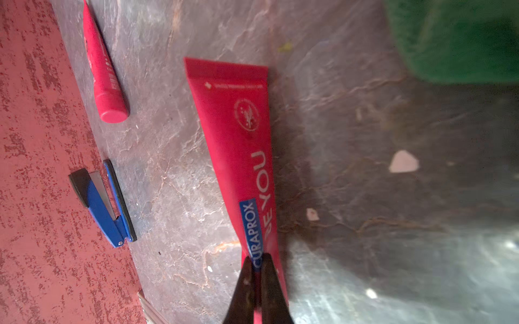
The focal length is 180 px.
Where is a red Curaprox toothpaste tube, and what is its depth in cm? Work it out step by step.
Pixel: (112, 110)
Edges: (83, 23), (116, 122)
Size in the image = √((116 − 83)² + (122 − 23)²) = 104 px
Real size ≈ 13.2 cm
Depth = focal length × real size / size in the image = 180 × 13.2 / 104 = 22.8 cm
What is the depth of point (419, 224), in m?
0.07
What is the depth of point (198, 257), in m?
0.20
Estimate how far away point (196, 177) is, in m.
0.17
